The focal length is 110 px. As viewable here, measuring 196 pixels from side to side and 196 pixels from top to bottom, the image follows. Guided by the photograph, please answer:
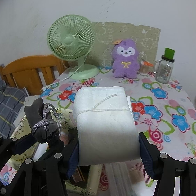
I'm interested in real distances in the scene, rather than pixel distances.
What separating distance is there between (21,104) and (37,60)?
1.267 ft

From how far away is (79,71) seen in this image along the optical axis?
560mm

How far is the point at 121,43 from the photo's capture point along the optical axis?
0.51m

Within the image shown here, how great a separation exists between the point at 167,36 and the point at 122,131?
2.070ft

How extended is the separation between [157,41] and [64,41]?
0.49m

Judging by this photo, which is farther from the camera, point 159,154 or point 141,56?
point 141,56

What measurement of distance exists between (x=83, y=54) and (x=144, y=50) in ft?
1.16

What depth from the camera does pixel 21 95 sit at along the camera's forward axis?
788 millimetres

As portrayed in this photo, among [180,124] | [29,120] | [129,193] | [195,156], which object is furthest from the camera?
[180,124]

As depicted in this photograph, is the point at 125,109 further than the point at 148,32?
No

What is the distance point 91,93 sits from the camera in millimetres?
124

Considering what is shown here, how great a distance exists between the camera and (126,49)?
49.1 cm

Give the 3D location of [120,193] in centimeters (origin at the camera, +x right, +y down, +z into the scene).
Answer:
(3.9, 19.8, 15.1)

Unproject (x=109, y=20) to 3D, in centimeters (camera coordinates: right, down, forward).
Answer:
(4.8, -43.4, 47.7)

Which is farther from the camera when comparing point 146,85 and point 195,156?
point 146,85

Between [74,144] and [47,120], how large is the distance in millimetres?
56

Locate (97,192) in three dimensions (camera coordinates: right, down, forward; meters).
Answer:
(-0.008, 0.196, 0.158)

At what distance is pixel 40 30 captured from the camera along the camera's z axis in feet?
1.82

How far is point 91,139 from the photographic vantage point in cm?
9.7

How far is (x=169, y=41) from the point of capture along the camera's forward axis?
0.45m

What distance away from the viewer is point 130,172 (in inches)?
7.27

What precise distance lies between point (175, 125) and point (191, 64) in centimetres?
51.5

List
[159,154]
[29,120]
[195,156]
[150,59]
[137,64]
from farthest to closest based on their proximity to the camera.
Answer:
1. [150,59]
2. [137,64]
3. [195,156]
4. [29,120]
5. [159,154]
